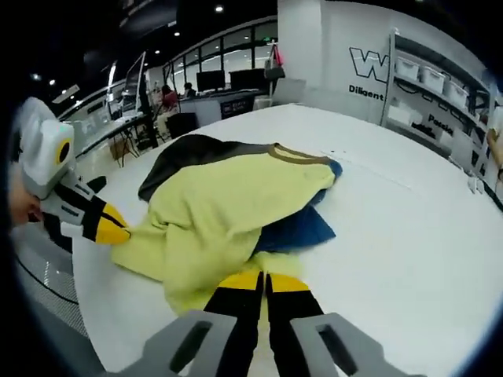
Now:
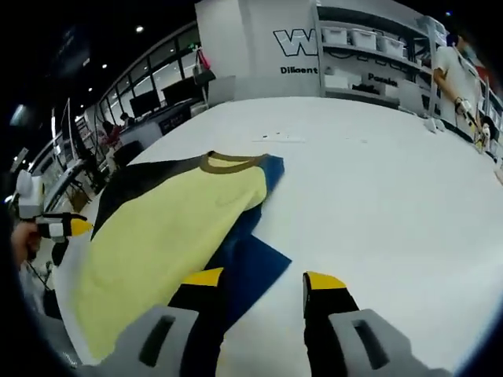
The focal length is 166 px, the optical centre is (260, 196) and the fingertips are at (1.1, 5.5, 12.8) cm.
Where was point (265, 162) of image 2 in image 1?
[327, 163]
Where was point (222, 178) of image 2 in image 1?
[288, 166]
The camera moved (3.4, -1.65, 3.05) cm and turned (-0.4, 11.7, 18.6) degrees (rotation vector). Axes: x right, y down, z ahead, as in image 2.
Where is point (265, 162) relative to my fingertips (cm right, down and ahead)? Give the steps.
In image 1: (327, 163)
Lens distortion: too large to triangulate
Depth ≈ 26.3 cm
Right of the camera ≈ 0.7 cm
Down from the camera ≈ -5.6 cm
Offset = (right, down, depth) - fingertips = (0.7, -5.6, 26.3) - (1.1, 5.5, 12.8) = (-0.4, -11.1, 13.5) cm
If I closed now, would that point be between the fingertips? no
